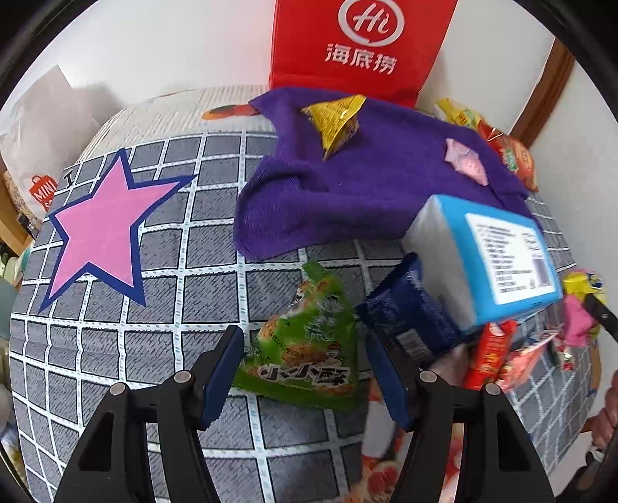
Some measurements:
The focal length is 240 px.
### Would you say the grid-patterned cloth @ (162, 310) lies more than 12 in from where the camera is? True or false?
false

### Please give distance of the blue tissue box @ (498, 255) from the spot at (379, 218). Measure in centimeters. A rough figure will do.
Approximately 9 cm.

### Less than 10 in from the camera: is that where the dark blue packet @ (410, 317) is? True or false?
true

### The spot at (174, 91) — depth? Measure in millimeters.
Maybe 281 mm.

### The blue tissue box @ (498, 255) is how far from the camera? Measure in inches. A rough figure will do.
About 5 in from the camera.

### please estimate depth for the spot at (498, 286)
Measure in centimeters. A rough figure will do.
Roughly 11 cm from the viewpoint.

